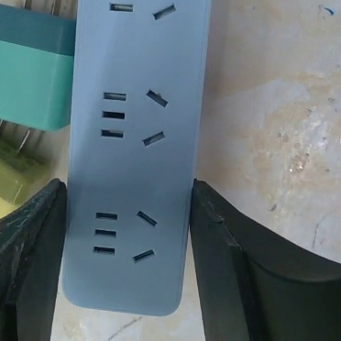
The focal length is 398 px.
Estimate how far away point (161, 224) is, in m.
0.133
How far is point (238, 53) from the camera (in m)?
0.165
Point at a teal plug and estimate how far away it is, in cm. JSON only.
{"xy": [27, 65], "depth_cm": 15.5}
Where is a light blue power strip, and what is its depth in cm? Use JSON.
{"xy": [134, 112], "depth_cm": 12.8}
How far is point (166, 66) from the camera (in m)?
0.126
